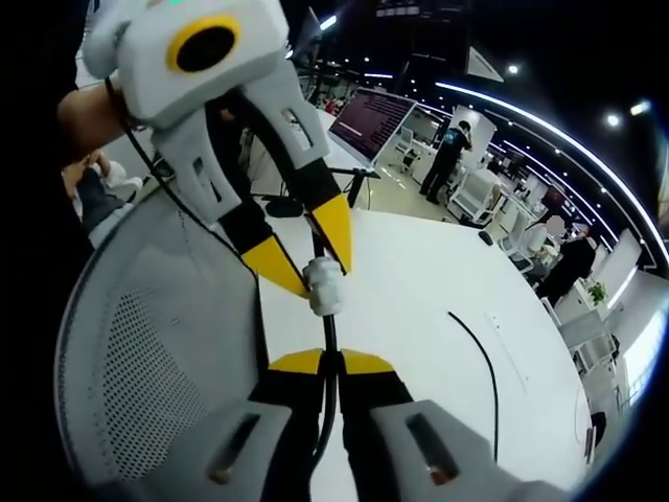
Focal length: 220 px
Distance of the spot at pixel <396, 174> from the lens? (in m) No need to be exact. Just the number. 4.0
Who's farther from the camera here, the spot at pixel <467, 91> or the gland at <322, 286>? spot at pixel <467, 91>
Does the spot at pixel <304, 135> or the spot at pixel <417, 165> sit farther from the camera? spot at pixel <417, 165>
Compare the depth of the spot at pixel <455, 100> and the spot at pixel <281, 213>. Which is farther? spot at pixel <455, 100>
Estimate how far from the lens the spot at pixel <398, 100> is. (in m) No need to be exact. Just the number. 0.5
